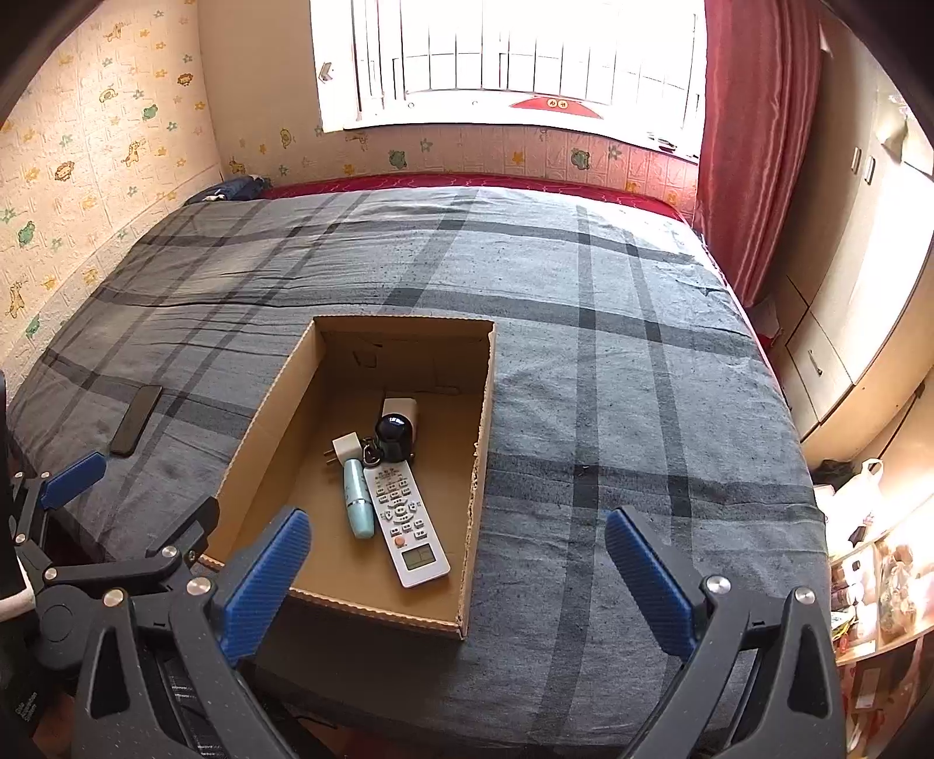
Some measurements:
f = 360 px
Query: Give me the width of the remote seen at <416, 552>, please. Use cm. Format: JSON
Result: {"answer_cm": 4.7}
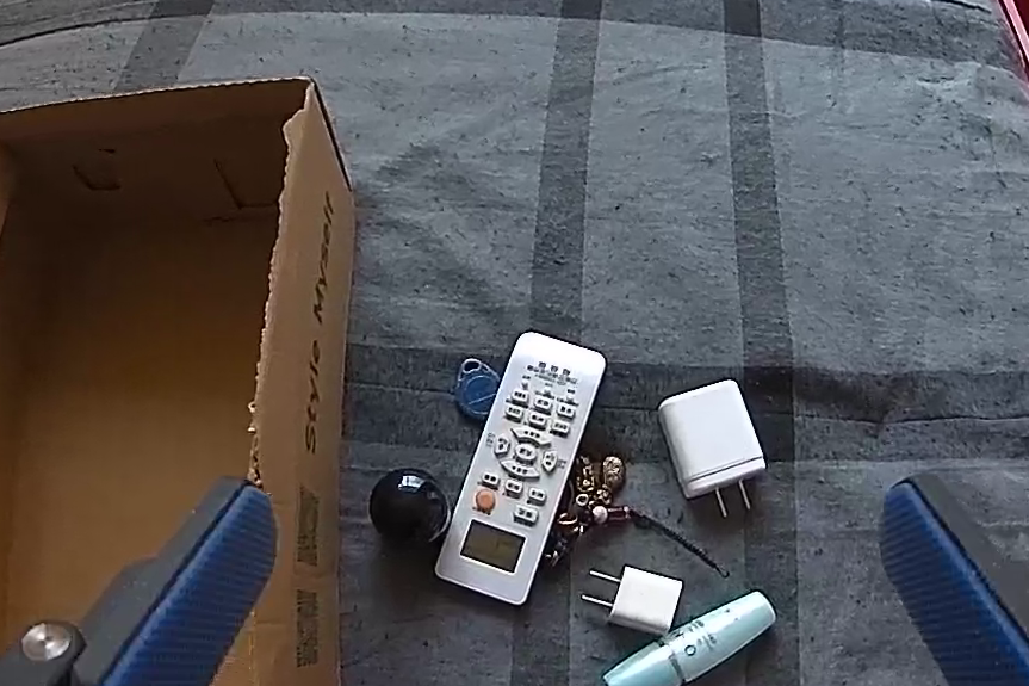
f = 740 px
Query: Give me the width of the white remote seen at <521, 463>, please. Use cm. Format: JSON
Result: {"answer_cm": 4.7}
